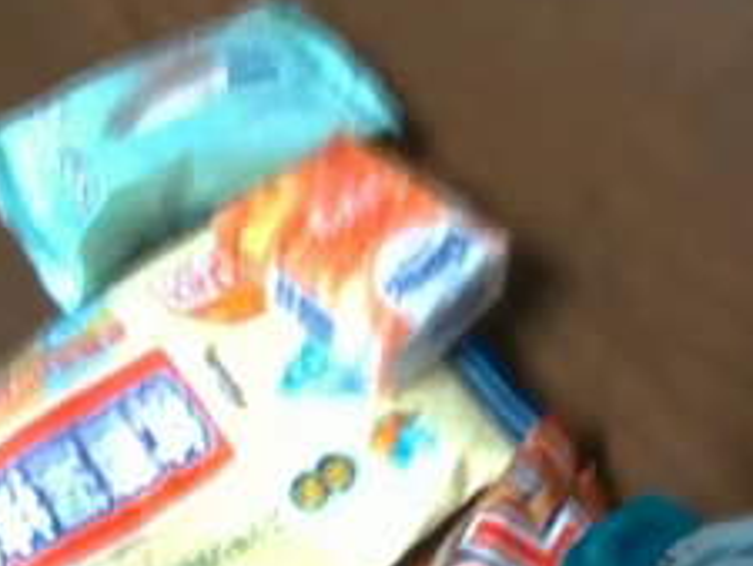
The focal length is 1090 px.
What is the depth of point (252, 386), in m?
0.30
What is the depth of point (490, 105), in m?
0.39
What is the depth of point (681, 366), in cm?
34.7
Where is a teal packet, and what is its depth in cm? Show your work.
Pixel: (125, 155)
Edge pixels: (3, 223), (340, 37)
Size in pixels = √((340 − 3)² + (223 − 37)²) = 385 px
Actual size ≈ 12.6 cm
Distance from the camera = focal length × actual size / size in pixels = 1090 × 12.6 / 385 = 35.7 cm
